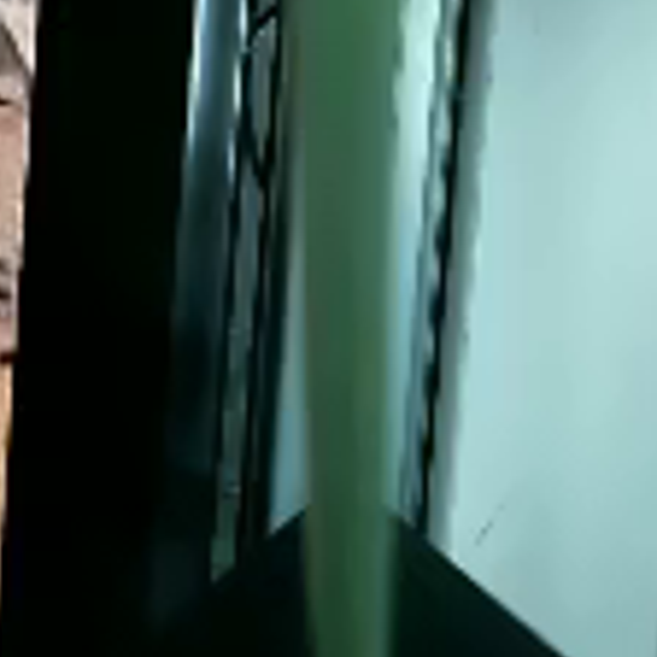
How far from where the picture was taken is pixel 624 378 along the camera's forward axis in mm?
352

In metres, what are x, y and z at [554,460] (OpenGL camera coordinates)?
(0.056, -0.033, -0.349)

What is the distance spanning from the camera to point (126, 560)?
0.326 metres

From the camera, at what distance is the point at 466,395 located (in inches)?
13.49

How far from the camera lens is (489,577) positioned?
348 mm

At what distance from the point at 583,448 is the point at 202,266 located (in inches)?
4.15

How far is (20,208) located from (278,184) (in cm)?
5.9

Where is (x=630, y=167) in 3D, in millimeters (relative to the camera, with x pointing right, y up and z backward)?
(74, 40, -347)

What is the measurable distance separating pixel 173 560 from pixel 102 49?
0.388 ft

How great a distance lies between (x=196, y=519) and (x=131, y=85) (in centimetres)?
10.1

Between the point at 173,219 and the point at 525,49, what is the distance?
9.4cm

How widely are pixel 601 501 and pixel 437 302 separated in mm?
66

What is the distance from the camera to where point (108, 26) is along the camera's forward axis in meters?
0.316

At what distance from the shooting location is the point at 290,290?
33.0 centimetres

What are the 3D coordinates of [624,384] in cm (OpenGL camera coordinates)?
(7.4, -1.4, -35.2)

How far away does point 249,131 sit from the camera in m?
0.325

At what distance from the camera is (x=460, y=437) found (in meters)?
0.344

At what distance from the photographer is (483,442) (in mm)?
345
